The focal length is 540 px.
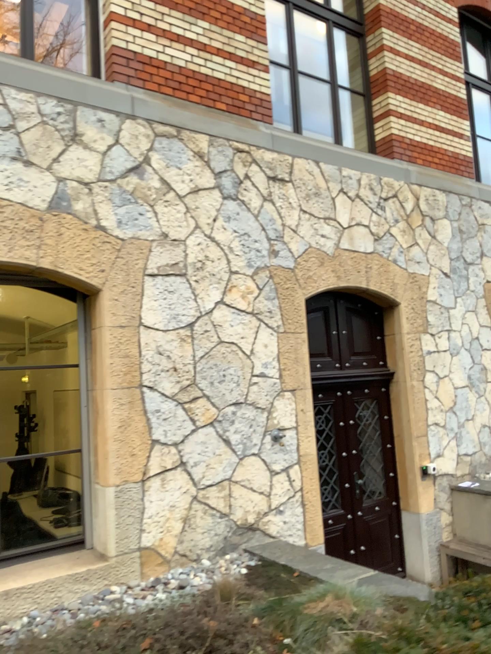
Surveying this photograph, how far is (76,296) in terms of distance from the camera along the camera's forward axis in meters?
3.87

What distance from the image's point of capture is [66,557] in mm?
3574

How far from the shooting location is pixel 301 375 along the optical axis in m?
4.77

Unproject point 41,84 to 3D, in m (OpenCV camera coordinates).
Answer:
(-1.40, -1.62, 3.69)

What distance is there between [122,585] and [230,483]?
107 cm

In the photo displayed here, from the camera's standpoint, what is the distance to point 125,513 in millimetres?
3684

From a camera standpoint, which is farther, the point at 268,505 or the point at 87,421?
the point at 268,505

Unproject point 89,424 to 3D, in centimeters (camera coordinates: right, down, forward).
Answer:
(-110, 74, 383)

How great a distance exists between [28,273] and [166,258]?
102 centimetres

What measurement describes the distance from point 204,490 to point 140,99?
3.04 meters

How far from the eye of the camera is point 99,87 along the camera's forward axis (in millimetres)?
4066

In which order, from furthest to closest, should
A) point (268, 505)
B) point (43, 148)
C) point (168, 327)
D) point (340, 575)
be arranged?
point (268, 505) > point (168, 327) > point (43, 148) > point (340, 575)

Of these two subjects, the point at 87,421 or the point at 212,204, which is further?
the point at 212,204

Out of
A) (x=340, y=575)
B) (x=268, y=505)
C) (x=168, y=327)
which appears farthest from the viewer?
(x=268, y=505)

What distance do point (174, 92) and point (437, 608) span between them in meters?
4.25

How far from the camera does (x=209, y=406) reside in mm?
4191

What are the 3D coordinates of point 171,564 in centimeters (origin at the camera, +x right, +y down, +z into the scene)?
(-52, 173, 381)

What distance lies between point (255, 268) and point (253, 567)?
233 cm

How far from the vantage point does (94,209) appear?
3832 mm

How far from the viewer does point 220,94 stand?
4.76 m

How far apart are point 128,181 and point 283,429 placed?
2372 mm

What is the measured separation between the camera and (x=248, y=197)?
15.3 feet
